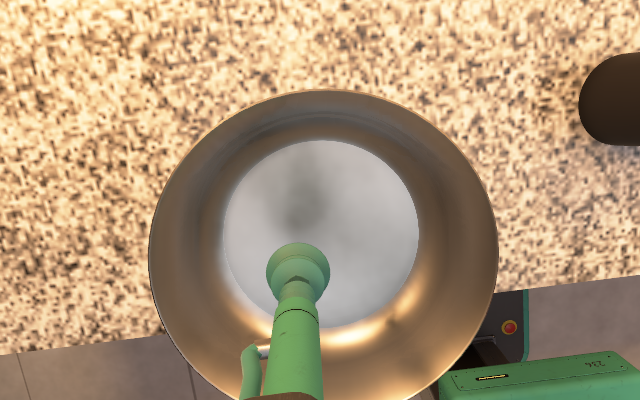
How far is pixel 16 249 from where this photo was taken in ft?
1.771

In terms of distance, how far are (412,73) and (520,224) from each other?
0.786 ft

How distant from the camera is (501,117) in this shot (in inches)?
20.78

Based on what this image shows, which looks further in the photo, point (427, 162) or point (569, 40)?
point (569, 40)

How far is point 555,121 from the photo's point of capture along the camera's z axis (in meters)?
0.531

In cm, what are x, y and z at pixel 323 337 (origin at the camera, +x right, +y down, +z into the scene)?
(0.2, 9.0, 28.3)

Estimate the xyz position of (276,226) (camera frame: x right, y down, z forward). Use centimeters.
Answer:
(-2.7, 1.7, 27.0)

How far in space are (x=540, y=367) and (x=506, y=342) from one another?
687 mm

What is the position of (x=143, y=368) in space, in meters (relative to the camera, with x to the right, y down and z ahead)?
(-0.651, 0.621, 1.589)

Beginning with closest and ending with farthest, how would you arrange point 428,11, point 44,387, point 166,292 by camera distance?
point 166,292, point 428,11, point 44,387

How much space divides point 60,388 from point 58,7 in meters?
1.583

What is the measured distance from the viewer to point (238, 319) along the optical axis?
0.890ft

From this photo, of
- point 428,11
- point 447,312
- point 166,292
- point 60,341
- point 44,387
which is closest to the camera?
point 166,292

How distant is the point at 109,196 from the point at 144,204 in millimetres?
43

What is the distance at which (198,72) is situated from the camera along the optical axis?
0.504m

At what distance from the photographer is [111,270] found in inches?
21.66

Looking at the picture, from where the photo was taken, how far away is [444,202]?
0.252 m

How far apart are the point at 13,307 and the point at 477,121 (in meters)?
0.634

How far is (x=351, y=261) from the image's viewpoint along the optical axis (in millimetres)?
277

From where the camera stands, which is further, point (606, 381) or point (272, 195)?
point (606, 381)

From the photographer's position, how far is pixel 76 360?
157.2cm

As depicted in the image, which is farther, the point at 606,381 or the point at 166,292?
the point at 606,381

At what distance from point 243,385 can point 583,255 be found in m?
0.575
